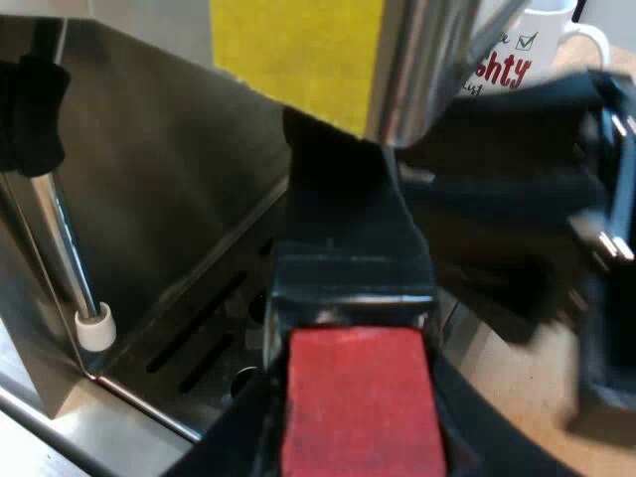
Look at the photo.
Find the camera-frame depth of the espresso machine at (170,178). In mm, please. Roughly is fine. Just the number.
234
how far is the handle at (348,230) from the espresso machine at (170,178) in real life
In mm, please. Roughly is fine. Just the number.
159
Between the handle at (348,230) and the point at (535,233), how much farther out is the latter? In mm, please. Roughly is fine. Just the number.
82
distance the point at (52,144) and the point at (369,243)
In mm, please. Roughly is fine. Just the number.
110
